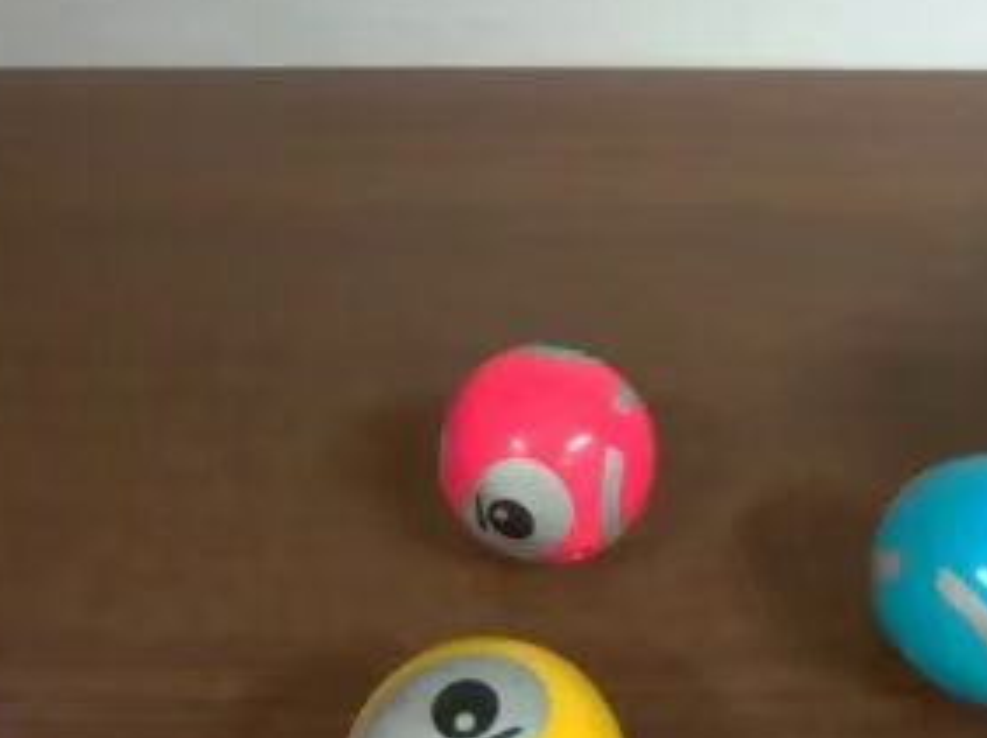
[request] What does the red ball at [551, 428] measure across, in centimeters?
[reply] 5.6 centimeters
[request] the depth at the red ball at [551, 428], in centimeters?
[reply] 29.1 centimeters
